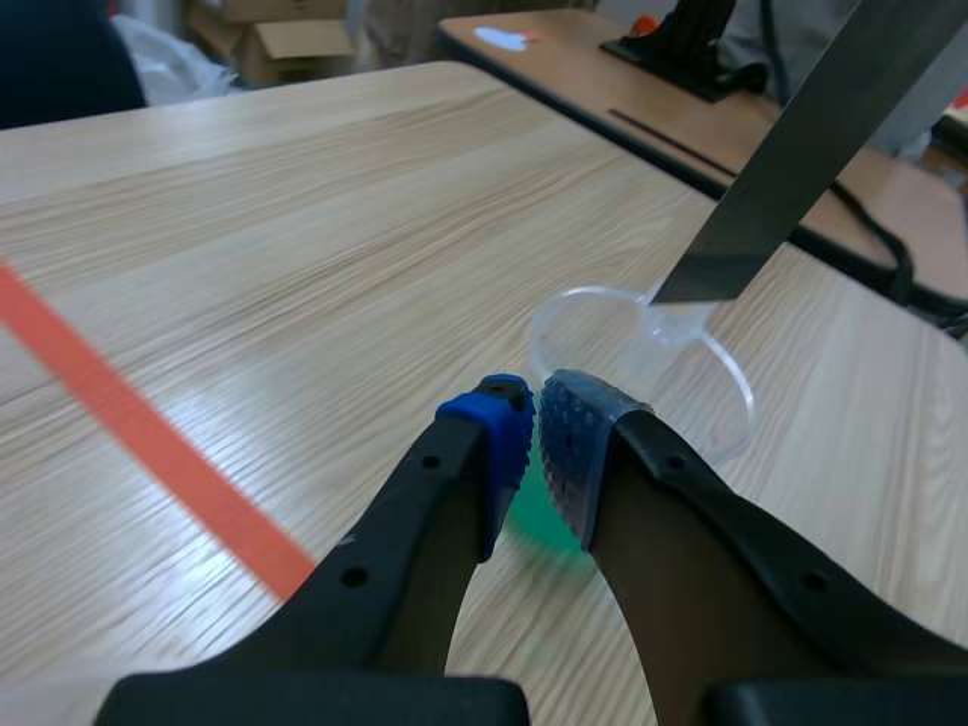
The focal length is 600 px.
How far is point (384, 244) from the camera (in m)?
0.384
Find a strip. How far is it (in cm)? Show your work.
Pixel: (263, 548)
Opposite edges: (128, 447), (159, 414)
Apparent size = sqrt((159 - 128)^2 + (447 - 414)^2) = 45 px
Actual size ≈ 1.8 cm
Depth = focal length * actual size / apparent size = 600 * 1.8 / 45 = 24.0 cm
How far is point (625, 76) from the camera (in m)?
0.813
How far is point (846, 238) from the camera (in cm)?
59.7
